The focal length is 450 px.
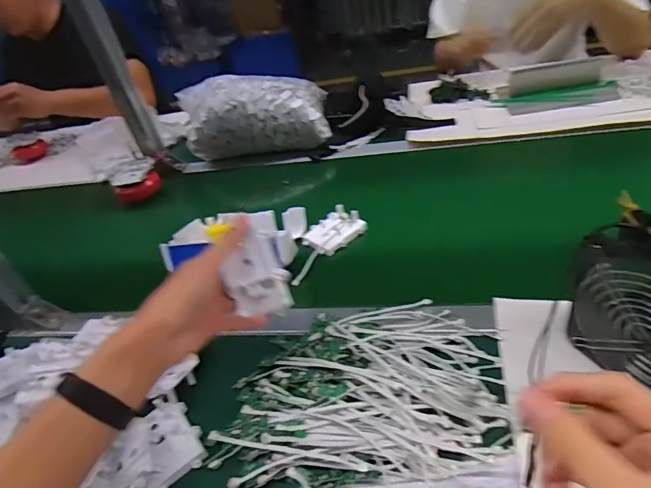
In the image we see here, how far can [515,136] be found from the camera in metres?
0.854

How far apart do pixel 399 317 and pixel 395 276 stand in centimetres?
59.3

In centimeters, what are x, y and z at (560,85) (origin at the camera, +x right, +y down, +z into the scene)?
(47.0, -31.6, 89.2)

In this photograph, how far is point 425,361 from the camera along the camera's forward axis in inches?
18.22

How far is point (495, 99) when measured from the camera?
0.921m

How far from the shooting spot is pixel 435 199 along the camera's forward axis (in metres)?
1.091

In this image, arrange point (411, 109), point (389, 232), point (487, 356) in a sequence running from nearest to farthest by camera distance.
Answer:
point (487, 356), point (411, 109), point (389, 232)

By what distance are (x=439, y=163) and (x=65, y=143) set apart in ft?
3.106

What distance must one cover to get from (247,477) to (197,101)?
71.6 centimetres

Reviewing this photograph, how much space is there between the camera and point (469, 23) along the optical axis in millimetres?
1122

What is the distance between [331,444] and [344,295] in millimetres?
653

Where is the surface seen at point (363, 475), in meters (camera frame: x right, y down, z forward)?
(0.033, 0.201, 0.389)

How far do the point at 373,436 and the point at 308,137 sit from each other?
61.2cm

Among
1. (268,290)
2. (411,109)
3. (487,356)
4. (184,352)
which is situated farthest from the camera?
(411,109)

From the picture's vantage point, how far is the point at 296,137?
0.888m

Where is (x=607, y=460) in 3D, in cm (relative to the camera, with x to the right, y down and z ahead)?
(12.5, 9.6, 20.0)

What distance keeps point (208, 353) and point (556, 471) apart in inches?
15.39

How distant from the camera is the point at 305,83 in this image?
0.907 meters

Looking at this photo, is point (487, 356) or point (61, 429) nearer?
point (61, 429)

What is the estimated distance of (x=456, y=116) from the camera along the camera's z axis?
0.903 meters

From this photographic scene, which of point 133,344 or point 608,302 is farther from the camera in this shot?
point 608,302

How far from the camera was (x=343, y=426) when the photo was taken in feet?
1.369

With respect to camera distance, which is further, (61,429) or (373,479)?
(373,479)
